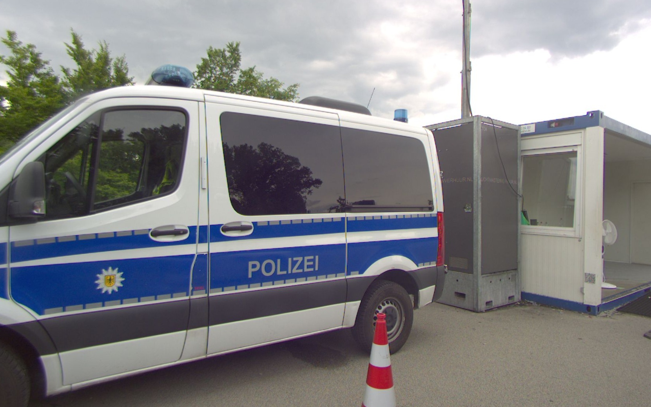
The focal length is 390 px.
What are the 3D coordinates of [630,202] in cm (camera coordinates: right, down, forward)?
(780, -2, 1017)

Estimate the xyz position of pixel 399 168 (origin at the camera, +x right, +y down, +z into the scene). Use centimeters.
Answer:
(78, -36, 410)

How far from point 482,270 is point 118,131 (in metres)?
5.05

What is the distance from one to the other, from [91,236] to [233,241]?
0.94 metres

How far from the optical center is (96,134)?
3.86 metres

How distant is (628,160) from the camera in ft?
33.3

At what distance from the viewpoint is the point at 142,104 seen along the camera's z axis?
8.50 ft

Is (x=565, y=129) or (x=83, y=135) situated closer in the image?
(x=83, y=135)

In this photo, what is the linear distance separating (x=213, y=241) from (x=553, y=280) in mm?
5410

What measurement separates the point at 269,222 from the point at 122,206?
2.01 metres

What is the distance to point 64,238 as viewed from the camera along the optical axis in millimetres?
2242

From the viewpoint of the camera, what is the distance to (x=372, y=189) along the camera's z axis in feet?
12.6

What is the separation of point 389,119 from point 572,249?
3808mm

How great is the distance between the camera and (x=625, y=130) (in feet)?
20.9

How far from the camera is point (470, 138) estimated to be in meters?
5.58

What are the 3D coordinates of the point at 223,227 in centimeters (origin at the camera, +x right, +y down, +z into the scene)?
(-76, 17, 285)

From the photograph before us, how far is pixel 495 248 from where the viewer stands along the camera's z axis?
5.95 m

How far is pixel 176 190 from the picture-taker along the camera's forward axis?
2708 mm

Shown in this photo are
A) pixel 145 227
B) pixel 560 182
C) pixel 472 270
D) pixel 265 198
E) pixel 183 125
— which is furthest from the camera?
pixel 560 182

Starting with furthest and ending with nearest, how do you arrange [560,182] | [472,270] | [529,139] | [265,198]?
[560,182], [529,139], [472,270], [265,198]

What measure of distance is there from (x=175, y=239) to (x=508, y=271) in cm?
520

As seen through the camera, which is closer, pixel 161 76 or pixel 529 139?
pixel 161 76

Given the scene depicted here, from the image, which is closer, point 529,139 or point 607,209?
point 529,139
